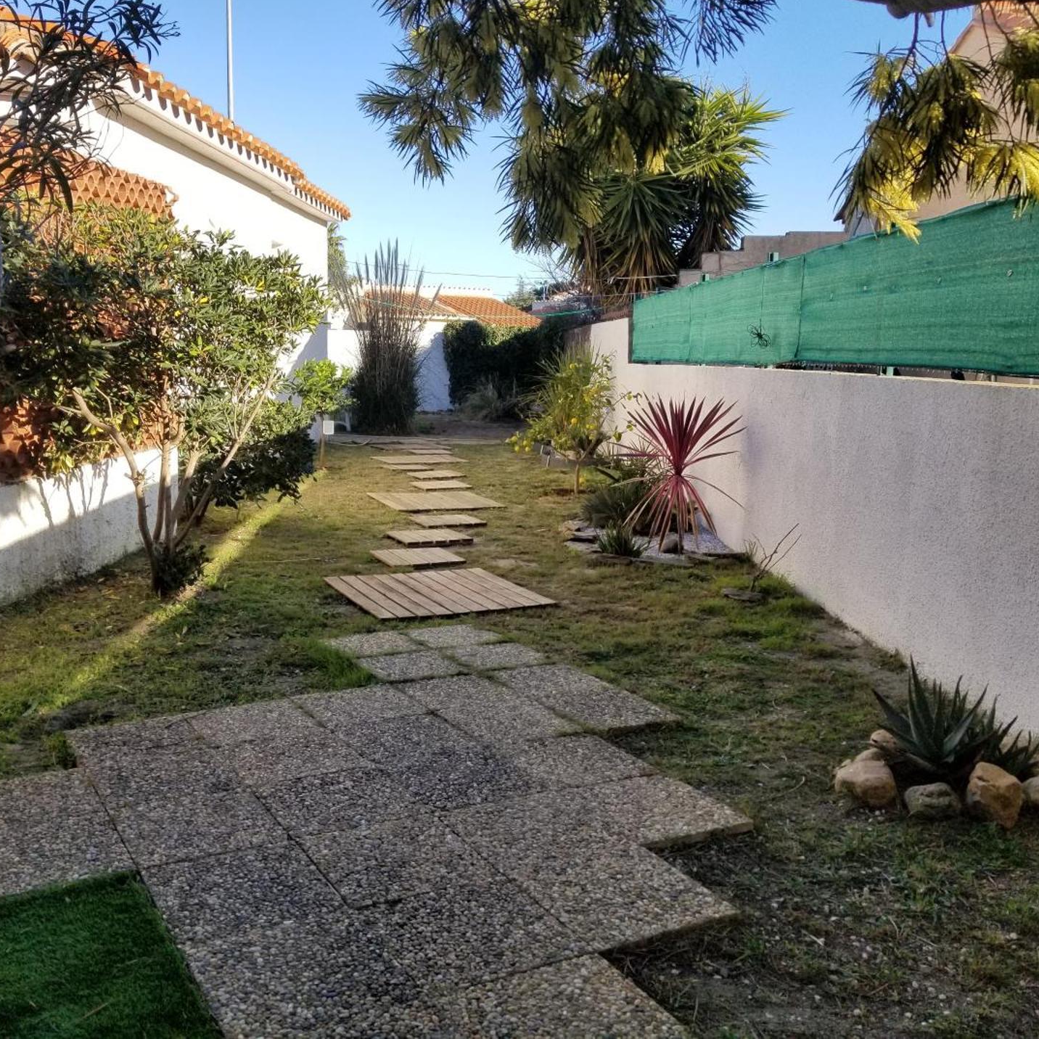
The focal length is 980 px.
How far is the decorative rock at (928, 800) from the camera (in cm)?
300.6
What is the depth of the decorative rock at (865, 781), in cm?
310.4
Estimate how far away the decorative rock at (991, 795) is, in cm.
295.1
